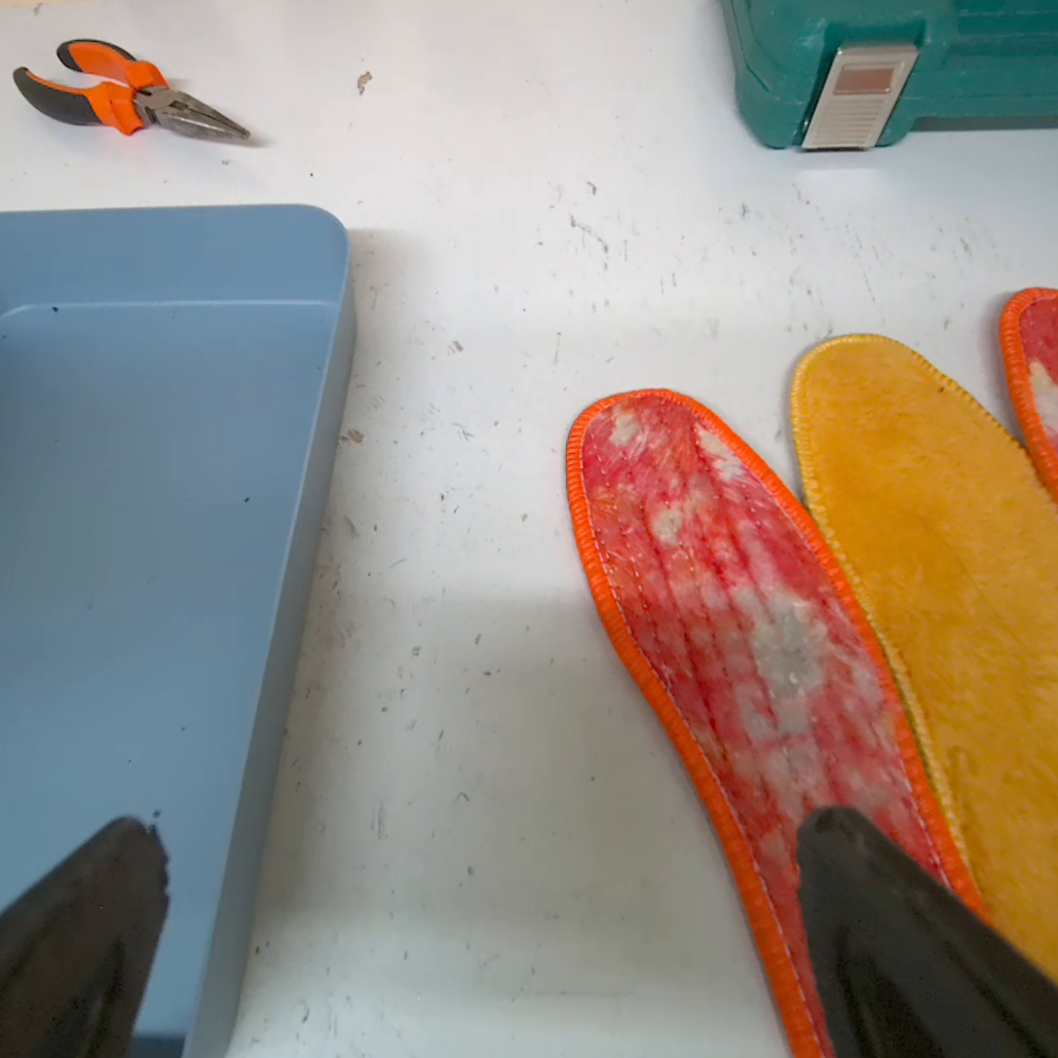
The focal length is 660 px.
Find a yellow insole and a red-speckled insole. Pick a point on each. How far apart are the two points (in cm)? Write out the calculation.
Yellow insole: pixel (931, 507), depth: about 21.7 cm
Red-speckled insole: pixel (730, 612), depth: about 20.5 cm
Offset in the image plane: about 7.8 cm
Depth offset = 21.7 - 20.5 = 1.2 cm
Total distance = sqrt(offset in the image plane^2 + depth offset^2) = sqrt(7.8^2 + 1.2^2) = 7.9 cm
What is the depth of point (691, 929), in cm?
17.1
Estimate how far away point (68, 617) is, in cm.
22.3
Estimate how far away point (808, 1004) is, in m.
0.16
